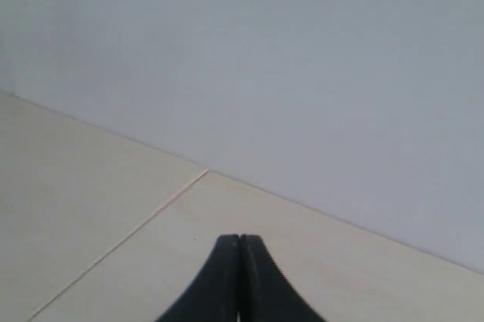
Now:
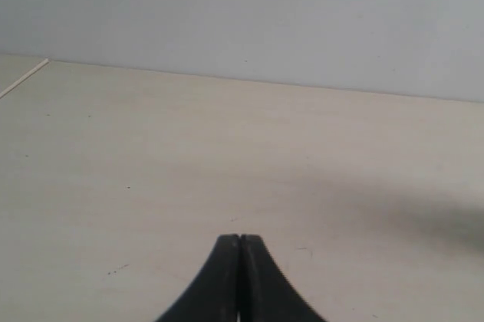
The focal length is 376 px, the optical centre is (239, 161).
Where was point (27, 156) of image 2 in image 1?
[164, 285]
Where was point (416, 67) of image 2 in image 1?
out of view
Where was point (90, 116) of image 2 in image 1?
hidden
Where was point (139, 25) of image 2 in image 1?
[287, 165]
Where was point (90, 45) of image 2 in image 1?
[241, 169]
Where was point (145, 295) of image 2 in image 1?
out of view
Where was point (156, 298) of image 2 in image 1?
out of view
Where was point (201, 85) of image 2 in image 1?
[331, 234]
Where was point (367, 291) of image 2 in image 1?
out of view
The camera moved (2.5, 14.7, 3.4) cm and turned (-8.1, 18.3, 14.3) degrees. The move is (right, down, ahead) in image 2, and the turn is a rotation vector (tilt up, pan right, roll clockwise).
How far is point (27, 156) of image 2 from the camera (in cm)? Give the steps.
In image 1: (164, 285)
Lens distortion: small
With the camera's turn undone = (164, 285) rotated by (8.1, -18.3, -14.3) degrees = (64, 270)
Disparity in y = 270 - 156 = 114 px
Pixels from centre = 270 - 161 = 109 px
Depth = (focal length * move down - pixels from centre * move ahead) / disparity = (376 * 14.7 - 109 * 3.4) / 114 = (5527.2 - 370.6) / 114 = 5156.6 / 114 = 45.2 cm
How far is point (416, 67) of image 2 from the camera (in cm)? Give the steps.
In image 1: out of view, so can't triangulate
Depth by eye: about 65.0 cm
